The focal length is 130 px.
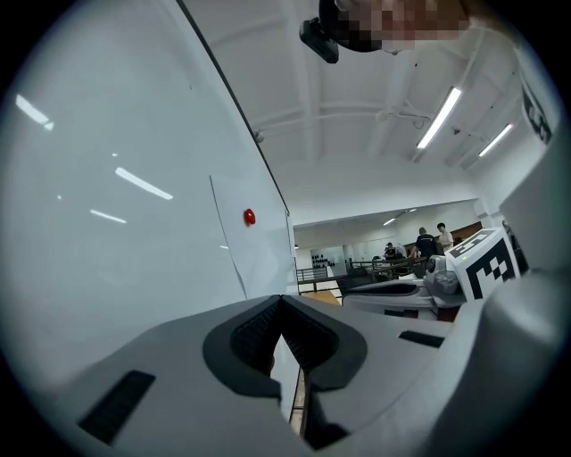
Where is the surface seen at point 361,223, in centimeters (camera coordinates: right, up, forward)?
(357.6, 23.0, 580.4)

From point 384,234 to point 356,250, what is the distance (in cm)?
165.1

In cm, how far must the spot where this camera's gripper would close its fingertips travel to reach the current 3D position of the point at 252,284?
12.2

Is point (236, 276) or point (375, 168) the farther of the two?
point (375, 168)

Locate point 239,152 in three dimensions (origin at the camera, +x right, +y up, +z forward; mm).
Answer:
(-88, 148, 232)

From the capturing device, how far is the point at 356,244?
19.258 feet

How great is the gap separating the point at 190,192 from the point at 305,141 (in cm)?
294.4

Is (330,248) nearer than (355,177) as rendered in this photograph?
No

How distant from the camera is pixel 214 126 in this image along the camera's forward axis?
152 mm

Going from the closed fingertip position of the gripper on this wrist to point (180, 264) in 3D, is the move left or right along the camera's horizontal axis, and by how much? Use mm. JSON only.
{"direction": "left", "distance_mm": 89}

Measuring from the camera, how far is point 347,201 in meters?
3.04

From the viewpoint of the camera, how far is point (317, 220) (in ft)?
10.11

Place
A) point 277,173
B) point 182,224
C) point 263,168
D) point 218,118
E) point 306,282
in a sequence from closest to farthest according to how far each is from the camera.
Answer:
1. point 182,224
2. point 218,118
3. point 263,168
4. point 306,282
5. point 277,173

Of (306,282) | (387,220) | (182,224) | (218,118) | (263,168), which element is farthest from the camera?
(387,220)

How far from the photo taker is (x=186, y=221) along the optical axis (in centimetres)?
10.0

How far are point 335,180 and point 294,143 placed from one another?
1.36 meters

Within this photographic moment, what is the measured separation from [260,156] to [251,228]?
0.26 m

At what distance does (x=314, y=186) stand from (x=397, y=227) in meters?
5.62

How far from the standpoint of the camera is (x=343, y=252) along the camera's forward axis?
5.94 meters

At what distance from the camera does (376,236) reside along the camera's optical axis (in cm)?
574.2

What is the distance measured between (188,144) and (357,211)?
3.41 m

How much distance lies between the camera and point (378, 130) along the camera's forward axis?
84.47 inches

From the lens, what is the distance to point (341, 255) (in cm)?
594.2

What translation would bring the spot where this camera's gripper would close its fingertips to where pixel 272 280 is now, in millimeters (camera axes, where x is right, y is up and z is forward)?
(-39, -74, 204)

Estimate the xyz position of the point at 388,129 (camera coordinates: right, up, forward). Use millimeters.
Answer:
(2209, 2116, 2072)

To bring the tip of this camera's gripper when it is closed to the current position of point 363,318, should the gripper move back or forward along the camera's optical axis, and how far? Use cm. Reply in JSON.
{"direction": "back", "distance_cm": 4.8}

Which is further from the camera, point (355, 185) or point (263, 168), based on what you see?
point (355, 185)
